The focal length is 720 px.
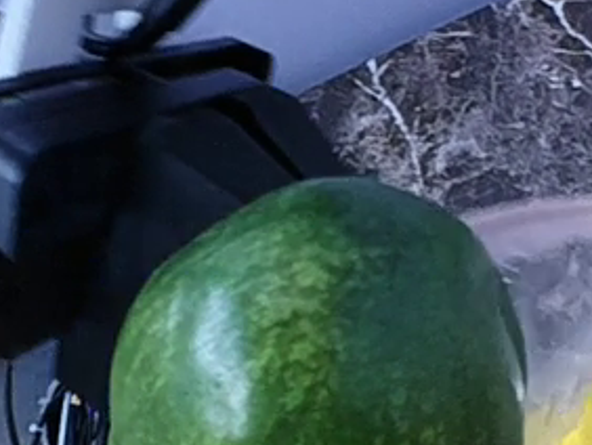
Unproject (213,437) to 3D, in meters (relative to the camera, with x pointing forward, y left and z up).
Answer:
(0.073, 0.009, -0.023)

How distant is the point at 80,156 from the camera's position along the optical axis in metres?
0.109

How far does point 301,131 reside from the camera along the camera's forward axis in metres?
0.141

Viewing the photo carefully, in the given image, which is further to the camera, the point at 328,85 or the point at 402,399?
the point at 328,85

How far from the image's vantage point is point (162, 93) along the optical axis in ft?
0.416

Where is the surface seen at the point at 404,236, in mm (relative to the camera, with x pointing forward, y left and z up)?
(80, -12, -2)

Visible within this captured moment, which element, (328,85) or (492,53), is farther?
(328,85)

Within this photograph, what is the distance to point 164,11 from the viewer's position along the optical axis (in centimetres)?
13.5

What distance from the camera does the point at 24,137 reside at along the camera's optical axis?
0.102 meters

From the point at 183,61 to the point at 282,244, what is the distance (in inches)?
3.42

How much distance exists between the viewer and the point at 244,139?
125 millimetres

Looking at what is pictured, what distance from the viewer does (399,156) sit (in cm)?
54.7

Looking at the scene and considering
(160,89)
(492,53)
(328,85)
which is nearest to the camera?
(160,89)

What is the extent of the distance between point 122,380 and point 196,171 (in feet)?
0.139

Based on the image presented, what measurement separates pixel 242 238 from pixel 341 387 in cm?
2.0

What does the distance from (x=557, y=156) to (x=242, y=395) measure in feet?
1.452

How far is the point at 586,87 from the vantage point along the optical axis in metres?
0.486

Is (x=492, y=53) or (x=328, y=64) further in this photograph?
(x=328, y=64)

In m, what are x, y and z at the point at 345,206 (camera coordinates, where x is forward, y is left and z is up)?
(0.081, -0.006, 0.002)

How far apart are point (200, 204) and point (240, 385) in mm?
50

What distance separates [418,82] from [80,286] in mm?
487

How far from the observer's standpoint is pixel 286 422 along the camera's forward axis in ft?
0.233

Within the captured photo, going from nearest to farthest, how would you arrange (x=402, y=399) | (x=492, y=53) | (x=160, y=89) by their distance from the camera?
(x=402, y=399), (x=160, y=89), (x=492, y=53)
